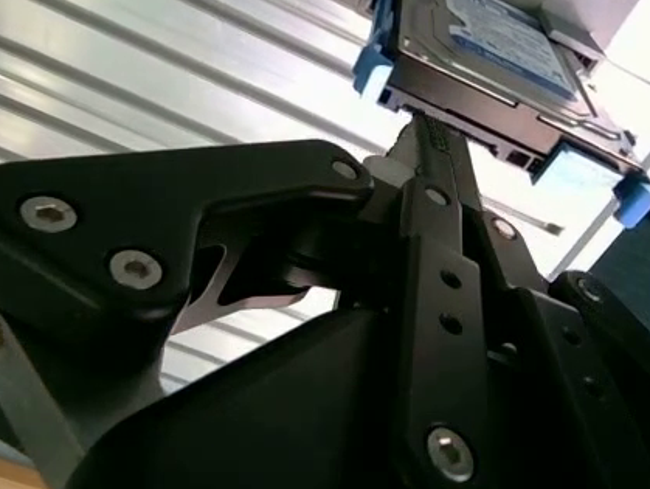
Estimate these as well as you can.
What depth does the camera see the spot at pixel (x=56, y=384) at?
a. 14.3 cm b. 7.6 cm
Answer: b
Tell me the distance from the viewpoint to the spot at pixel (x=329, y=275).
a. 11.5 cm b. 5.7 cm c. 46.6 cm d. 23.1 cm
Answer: a
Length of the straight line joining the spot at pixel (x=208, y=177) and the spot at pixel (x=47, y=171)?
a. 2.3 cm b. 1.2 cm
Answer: a
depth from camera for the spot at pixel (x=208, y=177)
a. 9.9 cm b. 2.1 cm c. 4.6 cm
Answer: a
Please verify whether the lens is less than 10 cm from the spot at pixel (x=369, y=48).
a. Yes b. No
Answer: b
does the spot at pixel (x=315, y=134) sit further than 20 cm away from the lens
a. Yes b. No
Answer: a
